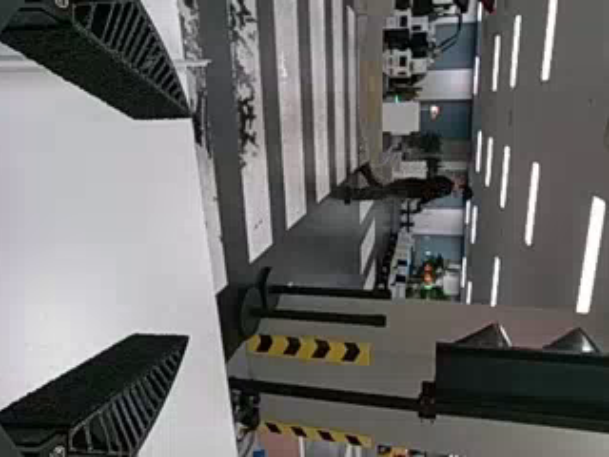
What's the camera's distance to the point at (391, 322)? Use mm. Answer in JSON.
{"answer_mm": 2836}
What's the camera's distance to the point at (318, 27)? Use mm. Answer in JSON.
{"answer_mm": 4055}
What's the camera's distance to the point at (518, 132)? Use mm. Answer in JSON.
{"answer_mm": 7072}
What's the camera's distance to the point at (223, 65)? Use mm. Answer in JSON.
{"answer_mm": 2284}
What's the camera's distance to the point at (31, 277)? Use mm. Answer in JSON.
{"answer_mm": 408}
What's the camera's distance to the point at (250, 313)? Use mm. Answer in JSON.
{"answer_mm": 2642}
